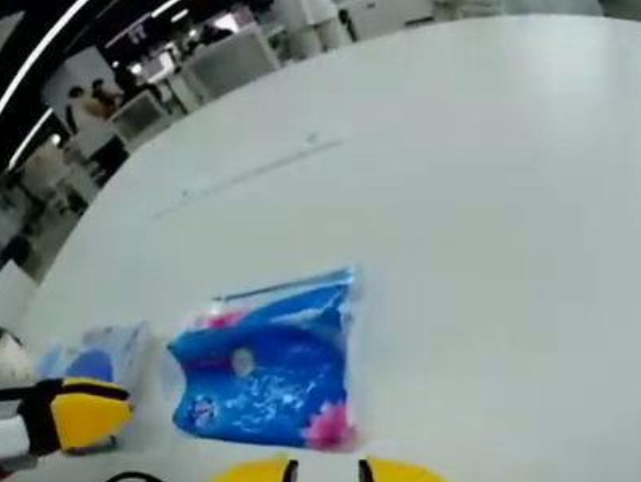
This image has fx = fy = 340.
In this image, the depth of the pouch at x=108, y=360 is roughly 25.9 centimeters.
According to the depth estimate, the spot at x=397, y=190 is 27.4 centimeters from the camera.
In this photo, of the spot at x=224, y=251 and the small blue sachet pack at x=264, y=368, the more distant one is the spot at x=224, y=251.
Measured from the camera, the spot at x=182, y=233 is 38.2 centimeters away.
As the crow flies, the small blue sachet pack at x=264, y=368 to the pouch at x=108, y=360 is 18.3 centimeters.
